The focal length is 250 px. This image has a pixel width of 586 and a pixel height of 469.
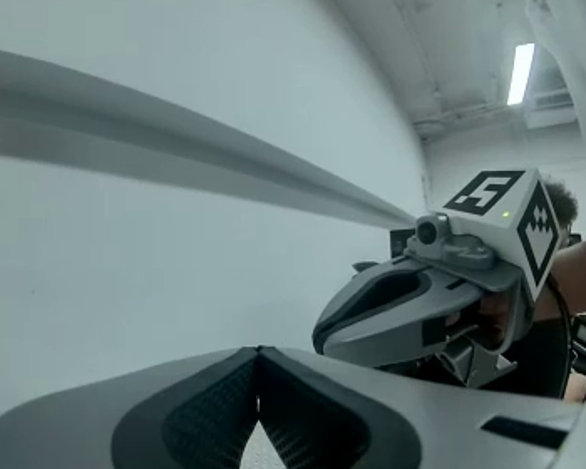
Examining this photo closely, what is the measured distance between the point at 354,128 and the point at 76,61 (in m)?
1.389

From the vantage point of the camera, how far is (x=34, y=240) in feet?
1.315

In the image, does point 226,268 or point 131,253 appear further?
point 226,268

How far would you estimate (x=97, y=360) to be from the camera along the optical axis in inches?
19.36

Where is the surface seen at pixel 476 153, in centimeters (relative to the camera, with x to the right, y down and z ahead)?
(301.5, -127.2, 359.2)

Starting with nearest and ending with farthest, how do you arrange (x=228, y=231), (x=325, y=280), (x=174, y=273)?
(x=174, y=273), (x=228, y=231), (x=325, y=280)

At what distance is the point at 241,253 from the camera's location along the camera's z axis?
847mm

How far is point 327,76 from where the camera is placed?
124.9 cm

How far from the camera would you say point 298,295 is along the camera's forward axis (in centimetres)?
108.0

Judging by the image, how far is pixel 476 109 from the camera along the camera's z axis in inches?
124.36

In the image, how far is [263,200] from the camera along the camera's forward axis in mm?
946

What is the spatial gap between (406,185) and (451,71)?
1.755 metres

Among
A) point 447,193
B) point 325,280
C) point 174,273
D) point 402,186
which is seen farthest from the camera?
point 447,193

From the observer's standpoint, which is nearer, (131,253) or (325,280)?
(131,253)

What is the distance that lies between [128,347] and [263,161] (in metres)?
0.763

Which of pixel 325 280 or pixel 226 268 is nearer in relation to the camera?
pixel 226 268

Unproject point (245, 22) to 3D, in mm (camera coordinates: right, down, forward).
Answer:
(-163, -807, 768)

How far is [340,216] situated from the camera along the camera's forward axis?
4.734 ft

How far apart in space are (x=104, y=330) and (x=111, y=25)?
0.761 m

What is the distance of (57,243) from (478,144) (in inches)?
196.05

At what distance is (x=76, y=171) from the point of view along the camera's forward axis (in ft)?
1.543

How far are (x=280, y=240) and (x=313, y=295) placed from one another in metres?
0.343

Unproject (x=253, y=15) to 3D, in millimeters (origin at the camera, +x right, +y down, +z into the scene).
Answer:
(-139, -887, 811)
